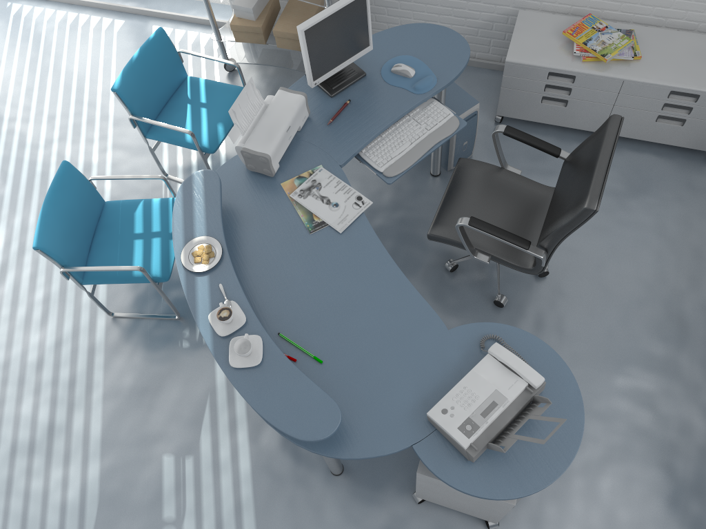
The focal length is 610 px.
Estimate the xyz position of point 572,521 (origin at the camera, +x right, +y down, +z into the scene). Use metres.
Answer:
(0.93, 1.09, 2.60)

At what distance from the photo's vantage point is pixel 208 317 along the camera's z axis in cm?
220

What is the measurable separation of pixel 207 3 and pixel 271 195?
168 centimetres

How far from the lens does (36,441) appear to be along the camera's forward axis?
2968 millimetres

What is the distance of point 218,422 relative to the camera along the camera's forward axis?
9.64ft

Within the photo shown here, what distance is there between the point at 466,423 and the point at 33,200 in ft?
9.87

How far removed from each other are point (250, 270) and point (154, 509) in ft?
4.03

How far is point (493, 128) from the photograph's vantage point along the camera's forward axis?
3687 mm

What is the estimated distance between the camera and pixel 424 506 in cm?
268

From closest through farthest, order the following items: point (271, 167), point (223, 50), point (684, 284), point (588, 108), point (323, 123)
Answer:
point (271, 167), point (323, 123), point (684, 284), point (588, 108), point (223, 50)

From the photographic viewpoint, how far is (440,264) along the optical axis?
3259mm

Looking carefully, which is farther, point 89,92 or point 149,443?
point 89,92

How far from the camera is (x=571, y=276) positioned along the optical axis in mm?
3164

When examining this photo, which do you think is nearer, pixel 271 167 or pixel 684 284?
pixel 271 167

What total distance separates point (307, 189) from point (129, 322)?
1.33m

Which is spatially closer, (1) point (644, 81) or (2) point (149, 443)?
(2) point (149, 443)

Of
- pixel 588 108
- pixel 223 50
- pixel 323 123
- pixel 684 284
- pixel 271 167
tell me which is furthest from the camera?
pixel 223 50

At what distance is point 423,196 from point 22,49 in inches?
124

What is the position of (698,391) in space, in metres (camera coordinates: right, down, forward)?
(1.60, 0.59, 2.82)

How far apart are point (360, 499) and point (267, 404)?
95cm

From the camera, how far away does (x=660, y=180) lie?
3406 millimetres

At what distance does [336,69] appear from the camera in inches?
111

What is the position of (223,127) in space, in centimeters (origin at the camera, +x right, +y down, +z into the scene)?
(-71, -75, 334)
